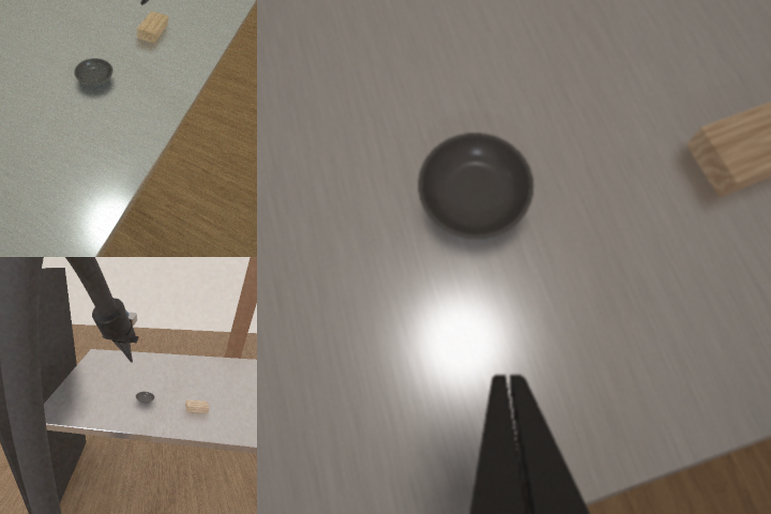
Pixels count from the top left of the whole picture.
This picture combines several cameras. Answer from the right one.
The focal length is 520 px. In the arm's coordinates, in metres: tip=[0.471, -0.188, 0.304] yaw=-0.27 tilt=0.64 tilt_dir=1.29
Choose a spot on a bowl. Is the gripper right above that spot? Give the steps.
Bowl: pixel (476, 186)
Where the gripper would land if it went straight down: (473, 398)
Error right in the image ≈ 0.002 m
Error up in the image ≈ 0.139 m
Image right, in the arm's axes = (cos(yaw), sin(yaw)) = (cos(-0.27), sin(-0.27)) = (0.964, -0.267)
Image up, in the arm's axes = (-sin(yaw), cos(yaw)) = (0.267, 0.964)
Move = error right × image right + error up × image up = 0.002 × (0.964, -0.267) + 0.139 × (0.267, 0.964) = (0.039, 0.133) m
New position = tip + move = (0.471, -0.188) + (0.039, 0.133) = (0.510, -0.055) m
Distance to move = √(0.039² + 0.133²) = 0.139 m
Lined up (within 0.02 m)? 0.139 ≥ 0.02, so no
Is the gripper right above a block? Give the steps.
Block: pixel (759, 144)
Where the gripper would land if it went straight down: (473, 398)
Error right in the image ≈ 0.194 m
Error up in the image ≈ 0.163 m
Image right, in the arm's axes = (cos(yaw), sin(yaw)) = (cos(-0.27), sin(-0.27)) = (0.964, -0.267)
Image up, in the arm's axes = (-sin(yaw), cos(yaw)) = (0.267, 0.964)
Move = error right × image right + error up × image up = 0.194 × (0.964, -0.267) + 0.163 × (0.267, 0.964) = (0.231, 0.105) m
New position = tip + move = (0.471, -0.188) + (0.231, 0.105) = (0.702, -0.083) m
Distance to move = √(0.231² + 0.105²) = 0.254 m
Lined up (within 0.02 m)? 0.254 ≥ 0.02, so no
